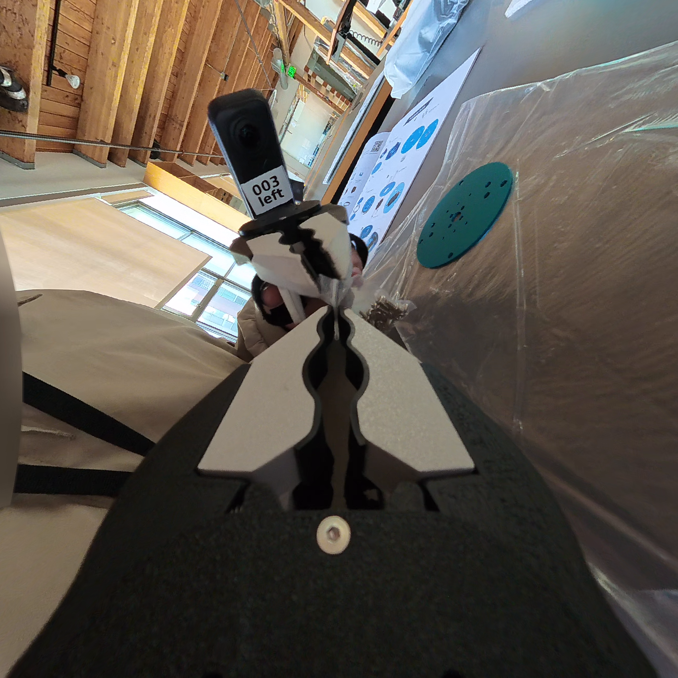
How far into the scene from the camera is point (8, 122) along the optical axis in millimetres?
2542

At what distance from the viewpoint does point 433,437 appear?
0.071 meters

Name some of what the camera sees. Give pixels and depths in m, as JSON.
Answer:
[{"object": "printed sheet", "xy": [403, 157], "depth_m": 0.383}]

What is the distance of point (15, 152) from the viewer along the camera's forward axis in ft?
8.789

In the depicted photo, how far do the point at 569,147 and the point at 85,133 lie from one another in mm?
5300

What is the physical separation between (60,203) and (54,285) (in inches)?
53.72

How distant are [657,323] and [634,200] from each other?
0.177ft

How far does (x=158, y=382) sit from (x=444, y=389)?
260mm

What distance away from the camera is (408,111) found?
464mm

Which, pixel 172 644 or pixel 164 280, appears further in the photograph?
pixel 164 280

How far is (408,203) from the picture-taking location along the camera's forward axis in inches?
12.02

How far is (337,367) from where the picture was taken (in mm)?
292

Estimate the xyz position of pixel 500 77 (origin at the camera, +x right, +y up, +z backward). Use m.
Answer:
(0.137, 0.221, -0.241)

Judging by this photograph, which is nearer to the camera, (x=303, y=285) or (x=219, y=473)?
(x=219, y=473)

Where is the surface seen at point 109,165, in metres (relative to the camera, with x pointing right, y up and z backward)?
(-3.190, 2.411, -3.951)

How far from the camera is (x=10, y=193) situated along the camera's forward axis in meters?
2.400

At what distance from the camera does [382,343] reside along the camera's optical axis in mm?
106

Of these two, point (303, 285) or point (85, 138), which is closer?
point (303, 285)
